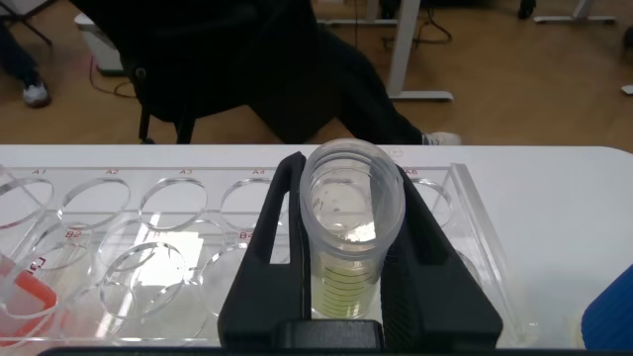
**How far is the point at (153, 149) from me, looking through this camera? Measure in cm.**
27 cm

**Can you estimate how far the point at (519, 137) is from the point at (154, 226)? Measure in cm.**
157 cm

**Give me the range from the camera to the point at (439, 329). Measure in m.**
0.07 m

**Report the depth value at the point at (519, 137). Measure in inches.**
55 in

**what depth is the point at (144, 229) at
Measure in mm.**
207 mm

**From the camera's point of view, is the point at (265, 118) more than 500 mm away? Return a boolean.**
true

